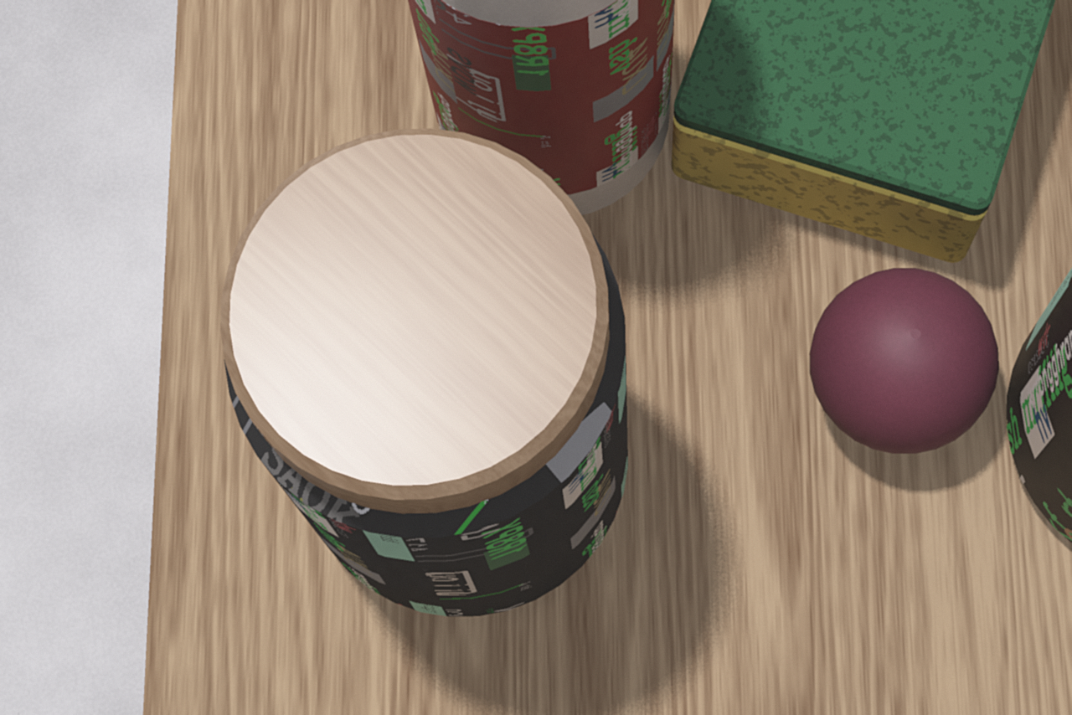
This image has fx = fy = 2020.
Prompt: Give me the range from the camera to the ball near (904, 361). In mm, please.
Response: 411mm

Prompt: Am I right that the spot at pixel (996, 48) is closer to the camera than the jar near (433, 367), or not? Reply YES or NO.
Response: NO

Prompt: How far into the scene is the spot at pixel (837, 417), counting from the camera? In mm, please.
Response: 425mm

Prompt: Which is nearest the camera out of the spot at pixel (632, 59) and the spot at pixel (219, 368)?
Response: the spot at pixel (632, 59)

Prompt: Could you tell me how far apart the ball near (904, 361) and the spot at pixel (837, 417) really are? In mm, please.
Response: 22mm

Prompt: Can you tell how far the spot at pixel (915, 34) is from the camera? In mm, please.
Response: 432mm

